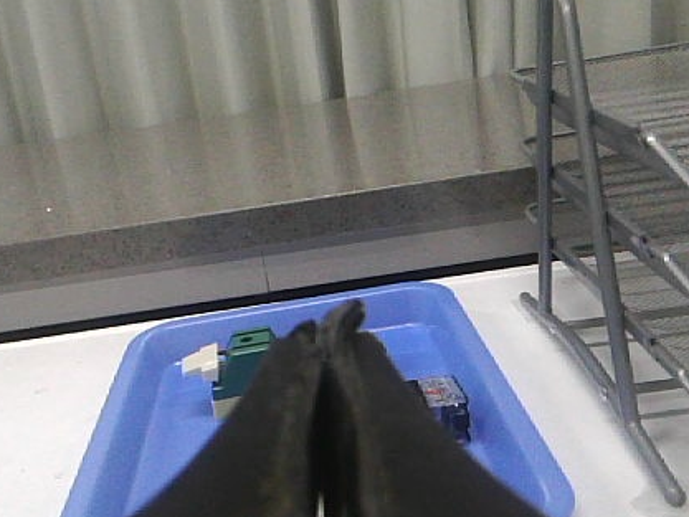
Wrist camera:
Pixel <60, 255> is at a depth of 74 centimeters.
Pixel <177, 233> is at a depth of 74 centimeters.
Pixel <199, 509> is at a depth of 8 centimeters.
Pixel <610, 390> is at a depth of 50 centimeters.
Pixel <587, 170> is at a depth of 46 centimeters.
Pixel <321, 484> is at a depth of 10 centimeters.
